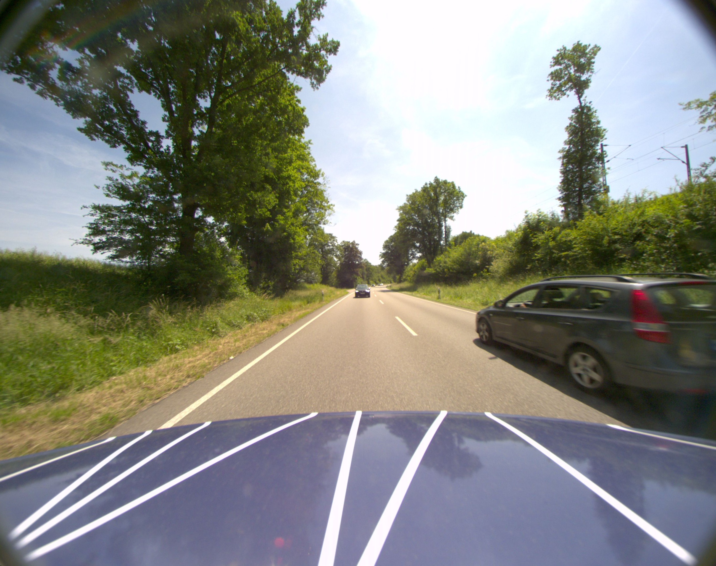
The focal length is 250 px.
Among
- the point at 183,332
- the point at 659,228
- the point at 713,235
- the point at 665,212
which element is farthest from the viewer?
the point at 665,212

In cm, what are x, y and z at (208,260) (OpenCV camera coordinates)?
(-791, -133, 1314)

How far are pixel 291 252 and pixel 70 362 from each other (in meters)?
19.4

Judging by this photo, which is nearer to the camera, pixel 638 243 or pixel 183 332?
pixel 183 332

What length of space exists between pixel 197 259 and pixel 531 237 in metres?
22.0

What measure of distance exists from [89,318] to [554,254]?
983 inches

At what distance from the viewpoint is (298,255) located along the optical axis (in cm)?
2446

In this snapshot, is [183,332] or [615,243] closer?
[183,332]

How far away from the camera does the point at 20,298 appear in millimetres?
6476

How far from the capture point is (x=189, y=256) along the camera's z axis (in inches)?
468

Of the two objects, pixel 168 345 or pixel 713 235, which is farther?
pixel 713 235

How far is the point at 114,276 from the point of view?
13314 millimetres

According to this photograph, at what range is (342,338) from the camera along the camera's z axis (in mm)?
7830

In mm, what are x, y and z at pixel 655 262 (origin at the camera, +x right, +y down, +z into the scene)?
(12812, -987, 10880)

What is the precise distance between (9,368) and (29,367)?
269 millimetres

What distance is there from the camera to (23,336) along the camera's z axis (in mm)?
4096

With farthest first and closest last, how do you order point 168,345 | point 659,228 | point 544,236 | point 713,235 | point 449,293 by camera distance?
point 449,293
point 544,236
point 659,228
point 713,235
point 168,345

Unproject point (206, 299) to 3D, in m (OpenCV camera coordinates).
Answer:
(-6.75, 0.62, 11.10)

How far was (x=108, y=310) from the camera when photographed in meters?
7.18

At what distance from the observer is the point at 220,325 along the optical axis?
872 centimetres

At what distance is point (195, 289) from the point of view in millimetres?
12441

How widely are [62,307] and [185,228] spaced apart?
5850 mm

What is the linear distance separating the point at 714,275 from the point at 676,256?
7.73 ft
